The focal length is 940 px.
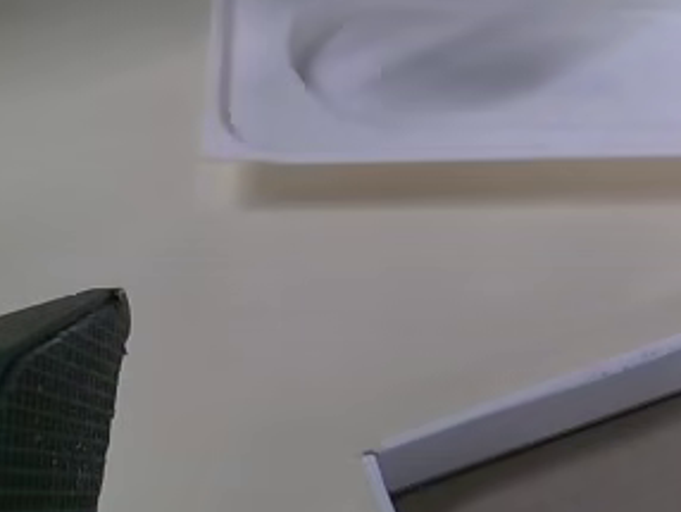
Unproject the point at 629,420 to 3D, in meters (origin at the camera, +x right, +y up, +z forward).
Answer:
(0.058, -0.033, 0.187)

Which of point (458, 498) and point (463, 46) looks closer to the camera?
point (458, 498)

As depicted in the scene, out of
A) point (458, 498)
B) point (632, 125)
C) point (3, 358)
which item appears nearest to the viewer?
point (3, 358)

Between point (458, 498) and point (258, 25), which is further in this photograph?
point (258, 25)

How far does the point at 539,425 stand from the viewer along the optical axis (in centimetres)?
18.0

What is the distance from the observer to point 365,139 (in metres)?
0.235

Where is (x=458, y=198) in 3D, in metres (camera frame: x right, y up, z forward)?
(0.029, 0.014, 0.231)

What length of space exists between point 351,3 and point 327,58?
0.071 feet

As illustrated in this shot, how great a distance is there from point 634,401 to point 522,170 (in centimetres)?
7.2

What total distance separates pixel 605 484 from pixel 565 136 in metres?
0.094

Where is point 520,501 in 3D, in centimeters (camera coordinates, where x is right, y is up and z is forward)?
(3.4, -4.7, 17.7)

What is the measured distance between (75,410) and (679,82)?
217 mm

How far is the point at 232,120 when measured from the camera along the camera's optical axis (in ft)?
0.774

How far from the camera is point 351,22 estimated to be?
0.865 ft

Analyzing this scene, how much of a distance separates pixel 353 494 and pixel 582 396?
0.048m

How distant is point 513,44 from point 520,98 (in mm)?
22

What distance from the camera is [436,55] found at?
0.849ft

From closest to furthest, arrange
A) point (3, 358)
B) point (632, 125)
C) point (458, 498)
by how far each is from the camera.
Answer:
point (3, 358)
point (458, 498)
point (632, 125)

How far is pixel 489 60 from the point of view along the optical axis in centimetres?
25.9

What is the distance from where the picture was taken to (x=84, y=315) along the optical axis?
0.302ft

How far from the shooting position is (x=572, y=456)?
18.3 cm

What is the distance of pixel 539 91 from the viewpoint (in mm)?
252
